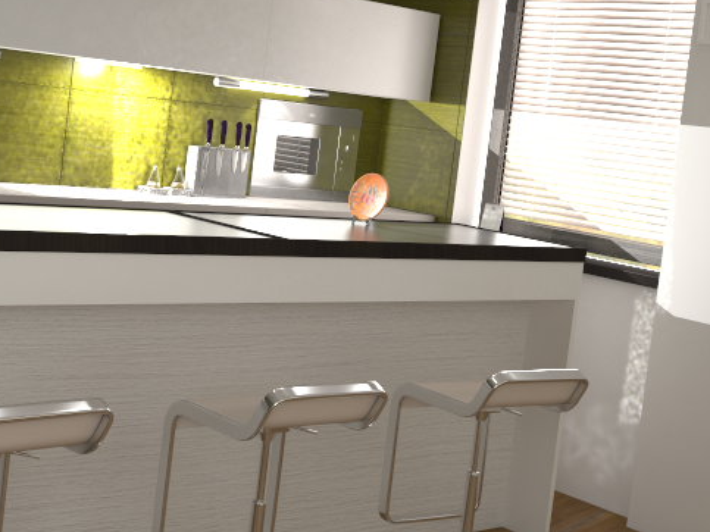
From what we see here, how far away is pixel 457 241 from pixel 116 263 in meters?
1.48

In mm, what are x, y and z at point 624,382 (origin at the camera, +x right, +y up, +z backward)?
(1123, -484, -5598)

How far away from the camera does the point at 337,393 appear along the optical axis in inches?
129

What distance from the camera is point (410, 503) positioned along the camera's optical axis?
4.85 meters

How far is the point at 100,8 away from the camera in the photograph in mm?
5051

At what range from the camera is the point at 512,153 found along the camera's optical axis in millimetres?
6280

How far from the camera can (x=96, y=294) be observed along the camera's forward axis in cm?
353

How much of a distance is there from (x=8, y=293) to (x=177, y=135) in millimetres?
2557

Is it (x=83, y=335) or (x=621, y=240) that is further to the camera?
(x=621, y=240)

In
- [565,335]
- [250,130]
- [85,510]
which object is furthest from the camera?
[250,130]

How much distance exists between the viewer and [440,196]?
6.36 meters

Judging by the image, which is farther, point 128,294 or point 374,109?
point 374,109

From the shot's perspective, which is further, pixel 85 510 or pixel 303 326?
pixel 303 326

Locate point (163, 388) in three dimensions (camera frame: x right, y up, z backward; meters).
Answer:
(-0.59, -0.37, -4.00)

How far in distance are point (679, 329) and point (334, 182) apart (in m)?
1.95

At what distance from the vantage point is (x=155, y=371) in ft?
13.0

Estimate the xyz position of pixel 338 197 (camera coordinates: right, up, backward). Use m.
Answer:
(-0.08, 0.34, -6.52)

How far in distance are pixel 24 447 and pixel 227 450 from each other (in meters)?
1.46

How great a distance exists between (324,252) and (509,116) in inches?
98.1

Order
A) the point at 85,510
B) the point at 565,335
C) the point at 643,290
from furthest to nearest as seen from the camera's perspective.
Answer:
the point at 643,290, the point at 565,335, the point at 85,510

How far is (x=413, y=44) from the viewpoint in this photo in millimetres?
6251

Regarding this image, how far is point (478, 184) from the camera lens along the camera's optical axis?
6393 millimetres

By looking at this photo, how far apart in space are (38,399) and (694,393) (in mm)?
2697
